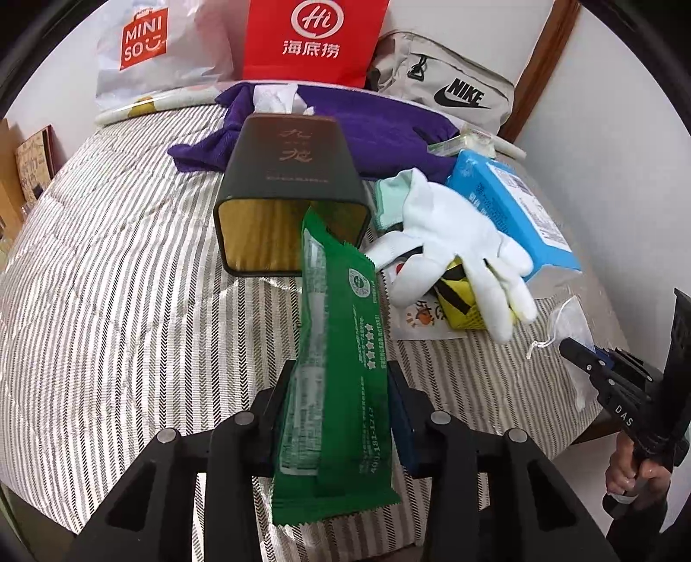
- Is the surface at [539, 133] more than 100 cm from where the picture was taken?
- Nope
- does the surface at [565, 229] exceed 20 cm in distance from the camera
- Yep
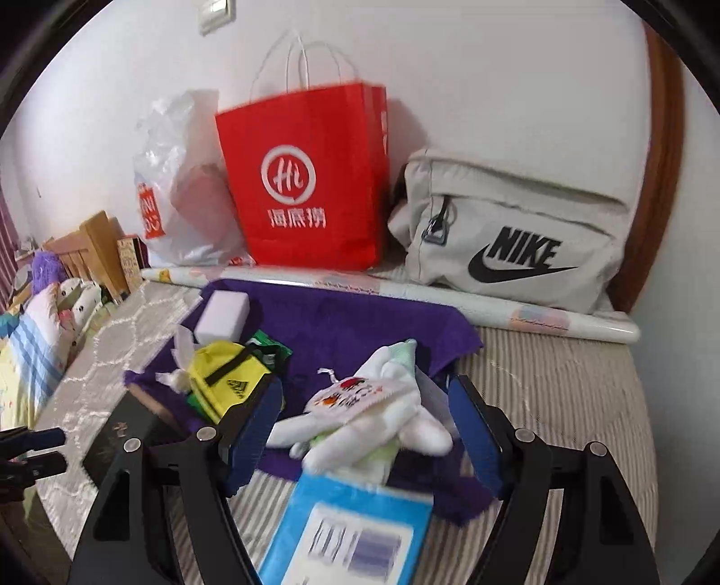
- Is the surface at [246, 242] more than 100 cm from where the picture was taken?
- Nope
- does the surface at [281, 335] exceed 60 cm in distance from the camera
- Nope
